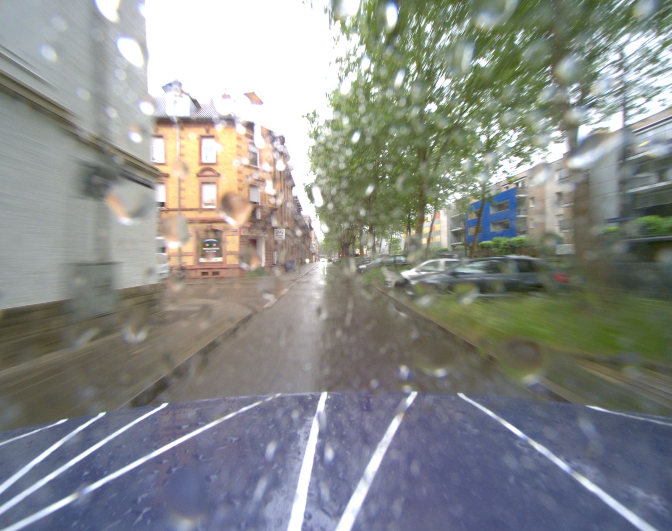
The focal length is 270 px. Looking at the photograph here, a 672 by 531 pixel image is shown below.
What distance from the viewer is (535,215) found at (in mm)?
35852

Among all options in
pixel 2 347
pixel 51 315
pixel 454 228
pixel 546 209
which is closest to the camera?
pixel 2 347

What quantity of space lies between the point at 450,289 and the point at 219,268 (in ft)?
52.3

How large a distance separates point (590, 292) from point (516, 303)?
2.40m

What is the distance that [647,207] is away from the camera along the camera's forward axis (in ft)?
78.3

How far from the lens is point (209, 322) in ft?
21.3

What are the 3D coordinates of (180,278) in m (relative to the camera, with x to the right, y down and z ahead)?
(-11.07, 0.94, 18.30)

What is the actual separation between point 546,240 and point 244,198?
36.6m

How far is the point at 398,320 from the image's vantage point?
865 cm

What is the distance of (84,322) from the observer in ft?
14.2

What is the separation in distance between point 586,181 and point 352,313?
104ft

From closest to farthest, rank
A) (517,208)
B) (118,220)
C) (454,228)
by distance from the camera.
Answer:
1. (118,220)
2. (517,208)
3. (454,228)

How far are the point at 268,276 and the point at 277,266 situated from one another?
292cm

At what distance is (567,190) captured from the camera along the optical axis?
5.14 m

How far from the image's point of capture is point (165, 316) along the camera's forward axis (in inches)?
282

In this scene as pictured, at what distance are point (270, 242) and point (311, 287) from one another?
330 inches

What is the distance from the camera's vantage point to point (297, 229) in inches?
1681

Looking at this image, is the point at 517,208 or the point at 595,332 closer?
the point at 595,332

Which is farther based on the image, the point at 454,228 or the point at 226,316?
the point at 454,228

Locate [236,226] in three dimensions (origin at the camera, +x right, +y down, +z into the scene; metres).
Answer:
(-7.32, -2.86, 18.90)

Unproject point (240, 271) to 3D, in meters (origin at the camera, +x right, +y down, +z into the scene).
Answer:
(-7.01, 0.43, 19.00)

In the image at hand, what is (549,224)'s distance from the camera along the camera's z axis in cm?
3462

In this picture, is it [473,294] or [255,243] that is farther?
[255,243]
